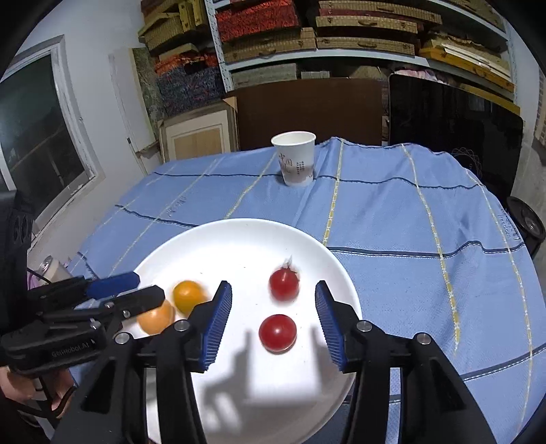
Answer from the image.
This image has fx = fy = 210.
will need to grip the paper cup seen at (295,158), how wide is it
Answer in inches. 2.4 inches
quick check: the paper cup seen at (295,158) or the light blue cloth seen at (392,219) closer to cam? The light blue cloth
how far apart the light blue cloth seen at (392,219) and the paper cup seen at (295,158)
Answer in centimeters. 17.4 centimeters
